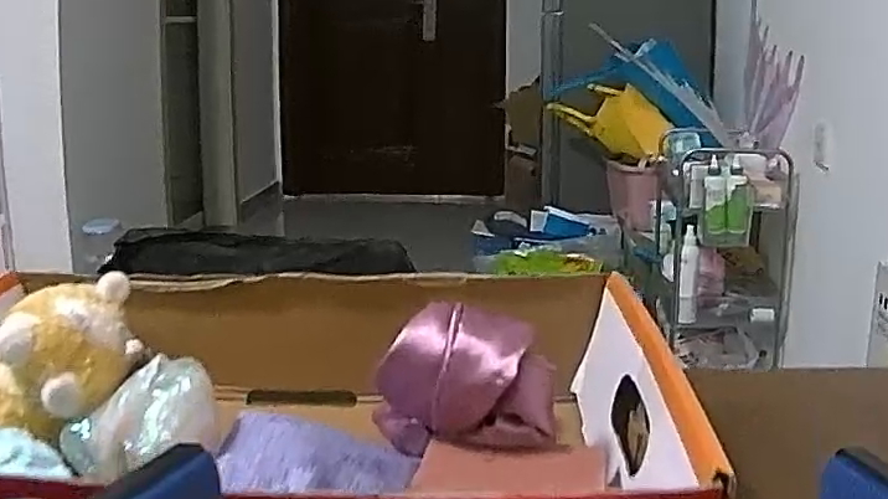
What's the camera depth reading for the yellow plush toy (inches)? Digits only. 13.0
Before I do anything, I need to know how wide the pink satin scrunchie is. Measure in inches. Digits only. 2.7
